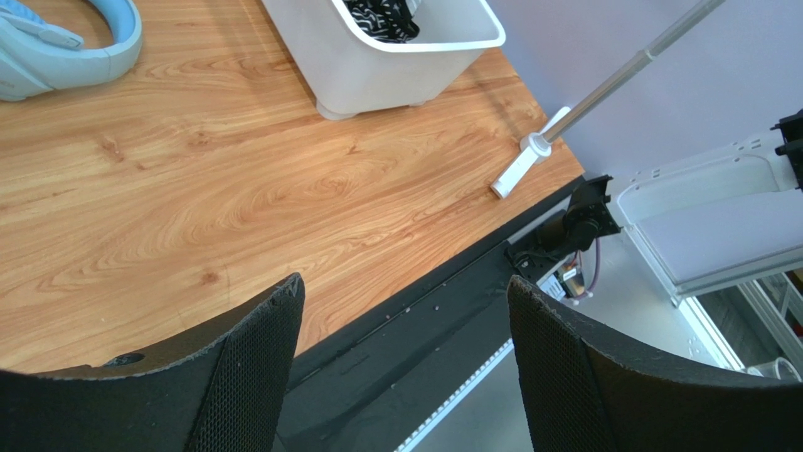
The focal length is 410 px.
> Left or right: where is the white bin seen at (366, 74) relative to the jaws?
left
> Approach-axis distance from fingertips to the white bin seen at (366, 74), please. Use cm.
37.6
